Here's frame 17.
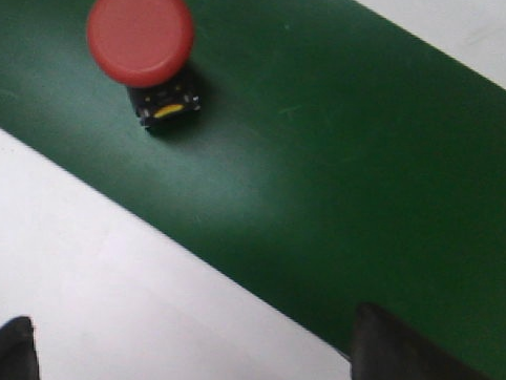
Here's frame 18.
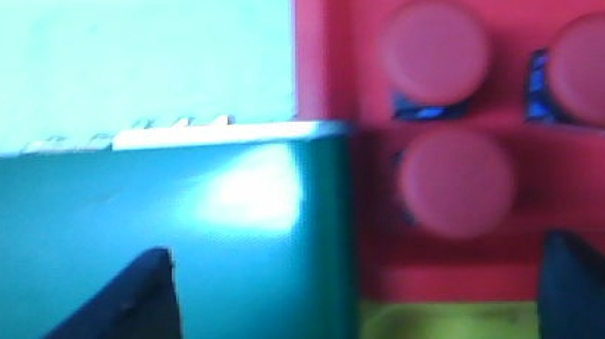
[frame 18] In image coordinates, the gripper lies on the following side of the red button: left.
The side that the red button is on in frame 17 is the left.
